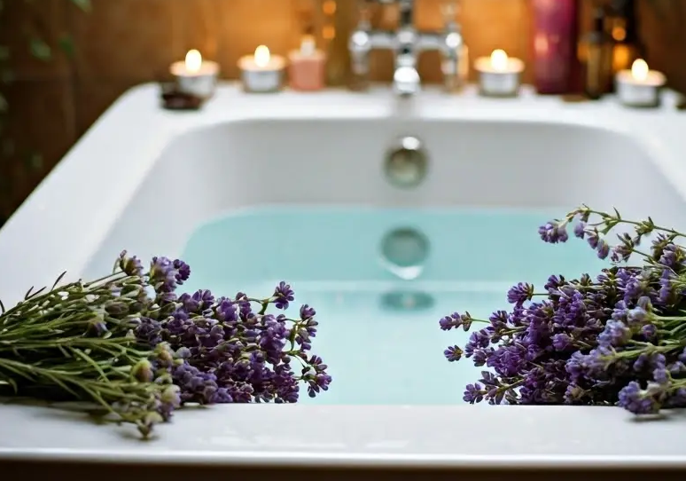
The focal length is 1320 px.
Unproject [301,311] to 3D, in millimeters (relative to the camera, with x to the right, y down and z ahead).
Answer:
(-38, 66, 1229)

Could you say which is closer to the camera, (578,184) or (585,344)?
(585,344)

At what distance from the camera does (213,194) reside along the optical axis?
8.41 feet

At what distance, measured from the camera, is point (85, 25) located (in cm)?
283

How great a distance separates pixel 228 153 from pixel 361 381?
833 millimetres

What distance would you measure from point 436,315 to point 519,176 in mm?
508

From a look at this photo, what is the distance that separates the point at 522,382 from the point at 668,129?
1.26 metres

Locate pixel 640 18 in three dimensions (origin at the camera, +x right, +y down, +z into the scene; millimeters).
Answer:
(638, -477, 2811)

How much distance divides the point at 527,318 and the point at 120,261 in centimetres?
39

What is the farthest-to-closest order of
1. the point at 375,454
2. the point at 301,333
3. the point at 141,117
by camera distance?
the point at 141,117
the point at 301,333
the point at 375,454

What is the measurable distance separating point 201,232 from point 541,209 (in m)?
0.67

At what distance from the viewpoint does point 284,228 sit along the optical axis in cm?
255

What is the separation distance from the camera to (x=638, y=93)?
2575 mm

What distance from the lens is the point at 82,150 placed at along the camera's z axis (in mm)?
2197

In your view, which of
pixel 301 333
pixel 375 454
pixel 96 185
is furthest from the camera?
pixel 96 185

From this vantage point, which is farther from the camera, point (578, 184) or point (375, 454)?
point (578, 184)

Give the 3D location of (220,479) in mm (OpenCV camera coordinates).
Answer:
(-98, 191, 1056)

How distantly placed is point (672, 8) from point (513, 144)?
1.73 ft

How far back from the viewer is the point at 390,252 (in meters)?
2.46

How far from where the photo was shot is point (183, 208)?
95.9 inches

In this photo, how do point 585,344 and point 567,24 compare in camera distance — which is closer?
point 585,344

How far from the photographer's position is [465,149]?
8.57ft

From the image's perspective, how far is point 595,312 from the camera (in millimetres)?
1220
